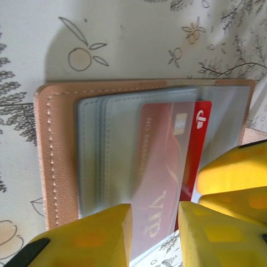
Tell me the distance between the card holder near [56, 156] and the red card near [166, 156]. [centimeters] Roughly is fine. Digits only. 5
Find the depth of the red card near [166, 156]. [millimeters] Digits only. 108
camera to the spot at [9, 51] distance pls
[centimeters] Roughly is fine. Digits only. 6
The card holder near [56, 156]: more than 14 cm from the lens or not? No.
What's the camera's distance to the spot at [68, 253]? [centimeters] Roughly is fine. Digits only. 6
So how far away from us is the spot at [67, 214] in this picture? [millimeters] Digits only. 87
